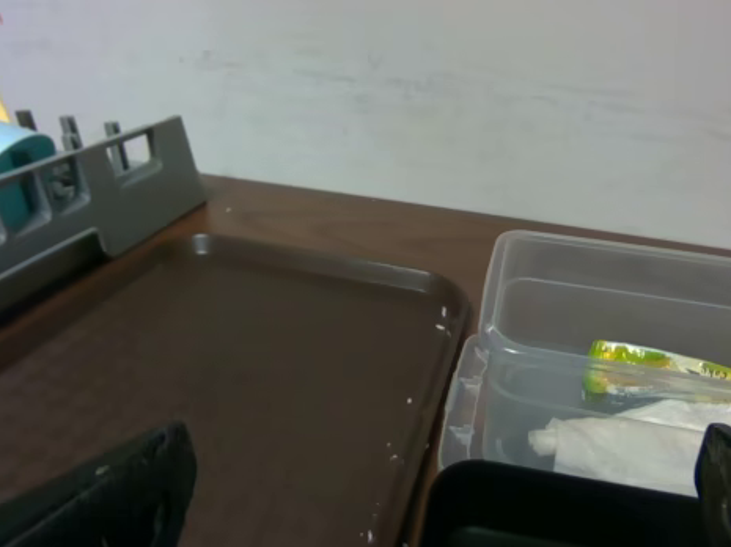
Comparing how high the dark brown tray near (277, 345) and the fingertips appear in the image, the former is higher.
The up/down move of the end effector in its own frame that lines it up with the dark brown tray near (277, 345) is 12.8 cm down.
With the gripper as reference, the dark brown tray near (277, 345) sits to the left.
